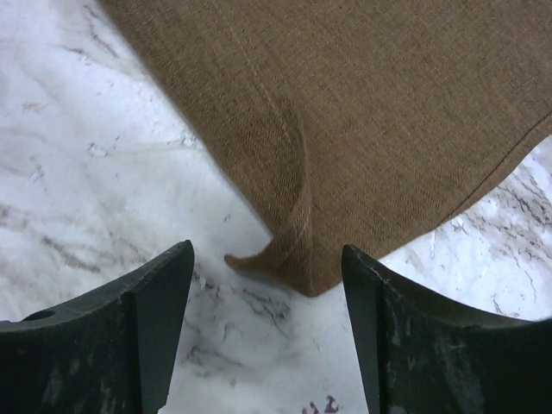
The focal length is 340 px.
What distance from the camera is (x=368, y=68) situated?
0.181 metres

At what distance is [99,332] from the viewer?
0.075 meters

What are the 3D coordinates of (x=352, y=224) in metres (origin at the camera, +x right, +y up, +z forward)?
(0.039, -0.008, 0.178)

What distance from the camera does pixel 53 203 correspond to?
0.162 metres

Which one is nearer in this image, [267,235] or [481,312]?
[481,312]

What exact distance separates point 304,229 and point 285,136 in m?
0.049

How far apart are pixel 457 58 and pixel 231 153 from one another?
13.9 centimetres

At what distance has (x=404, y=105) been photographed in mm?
185

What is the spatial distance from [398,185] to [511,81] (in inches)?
3.68

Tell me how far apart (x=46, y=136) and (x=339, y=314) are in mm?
172

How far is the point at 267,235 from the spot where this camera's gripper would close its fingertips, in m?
0.027

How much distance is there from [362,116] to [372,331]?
118 mm

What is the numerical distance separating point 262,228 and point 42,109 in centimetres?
12.1

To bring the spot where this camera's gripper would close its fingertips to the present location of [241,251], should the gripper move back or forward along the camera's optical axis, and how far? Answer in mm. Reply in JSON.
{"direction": "forward", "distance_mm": 24}

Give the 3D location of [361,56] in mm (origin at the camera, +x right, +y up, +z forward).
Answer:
(45, 82, 181)

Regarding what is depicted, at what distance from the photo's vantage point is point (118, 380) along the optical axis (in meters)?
0.084

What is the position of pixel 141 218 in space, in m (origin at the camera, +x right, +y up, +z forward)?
(-0.068, -0.005, 0.167)

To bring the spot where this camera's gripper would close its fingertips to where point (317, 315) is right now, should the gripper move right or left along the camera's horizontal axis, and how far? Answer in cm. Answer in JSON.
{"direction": "right", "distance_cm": 2.6}

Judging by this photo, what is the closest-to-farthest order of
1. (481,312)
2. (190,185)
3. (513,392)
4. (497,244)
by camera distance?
(513,392)
(481,312)
(190,185)
(497,244)

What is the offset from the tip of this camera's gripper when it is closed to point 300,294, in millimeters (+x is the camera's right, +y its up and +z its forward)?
(17, -25, 28)

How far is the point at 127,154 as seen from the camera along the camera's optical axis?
6.54 inches

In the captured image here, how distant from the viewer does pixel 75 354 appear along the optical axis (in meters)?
0.066

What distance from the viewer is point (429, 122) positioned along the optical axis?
0.187 meters

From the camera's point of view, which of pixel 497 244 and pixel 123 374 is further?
pixel 497 244

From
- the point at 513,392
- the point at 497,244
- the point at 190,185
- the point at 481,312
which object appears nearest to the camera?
the point at 513,392

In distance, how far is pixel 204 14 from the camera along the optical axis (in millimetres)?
170
